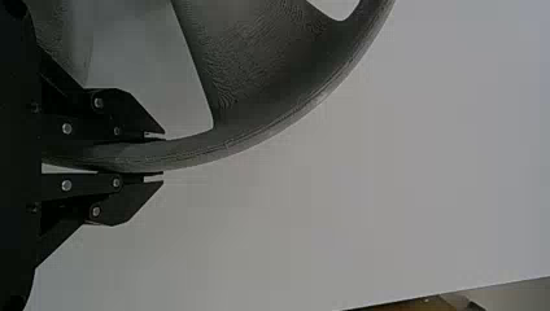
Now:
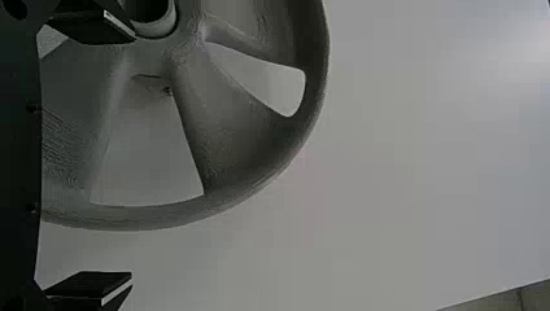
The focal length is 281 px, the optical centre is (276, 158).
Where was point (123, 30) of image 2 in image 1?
out of view
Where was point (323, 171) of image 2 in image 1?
[377, 58]
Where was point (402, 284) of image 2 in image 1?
[465, 207]
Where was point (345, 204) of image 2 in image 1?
[403, 103]
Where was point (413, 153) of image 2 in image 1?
[510, 37]
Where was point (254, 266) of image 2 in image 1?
[281, 173]
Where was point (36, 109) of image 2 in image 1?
on the gripper
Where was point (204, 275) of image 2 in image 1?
[221, 179]
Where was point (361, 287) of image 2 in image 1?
[412, 206]
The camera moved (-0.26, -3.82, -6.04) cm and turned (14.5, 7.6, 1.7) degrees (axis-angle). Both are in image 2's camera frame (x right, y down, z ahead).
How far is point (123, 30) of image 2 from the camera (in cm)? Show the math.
Same point in image 1: out of view, so can't triangulate
Depth ≈ 11.9 cm
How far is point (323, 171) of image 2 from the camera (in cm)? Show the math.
Same point in image 1: (377, 58)
Lens distortion: small
With the camera's turn undone = (377, 58) rotated by (-14.5, -7.6, -1.7) degrees = (331, 133)
Shift in y = 133 - 171 = -38 px
Pixels from centre = 133 - 158 = -25 px
Depth = (focal length · move down - pixels from centre · move ahead) / shift = (281 · (-3.82) - (-25) · (-6.04)) / (-38) = (-1073.42 - 151) / (-38) = -1224.42 / (-38) = 32.2 cm
